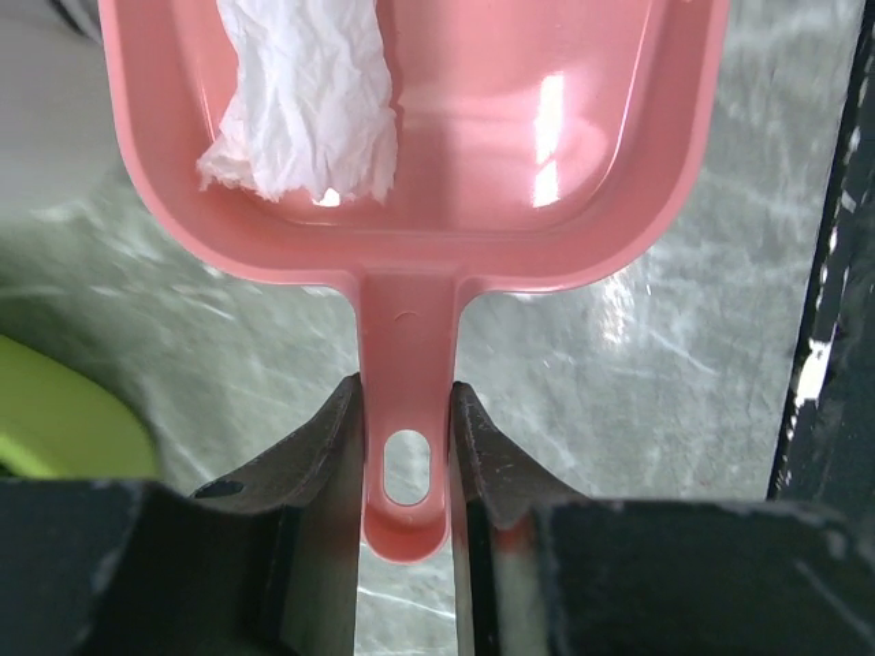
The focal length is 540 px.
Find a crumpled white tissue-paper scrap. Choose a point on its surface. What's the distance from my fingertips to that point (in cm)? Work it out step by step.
Where the fingertips would meet: at (414, 395), depth ≈ 14.9 cm
Crumpled white tissue-paper scrap: at (308, 96), depth ≈ 13.3 cm
Ahead = object depth − fingertip depth = 13.3 − 14.9 = -1.6 cm
Right of the fingertips ≈ -2.6 cm
Down from the fingertips ≈ -7.7 cm
Distance = √(ahead² + right² + down²) = √((-1.6)² + (-2.6)² + (-7.7)²) = 8.3 cm
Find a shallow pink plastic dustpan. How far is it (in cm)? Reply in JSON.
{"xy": [547, 152], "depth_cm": 15.3}
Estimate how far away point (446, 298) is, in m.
0.134
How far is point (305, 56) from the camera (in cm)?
13.1
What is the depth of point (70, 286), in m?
0.250
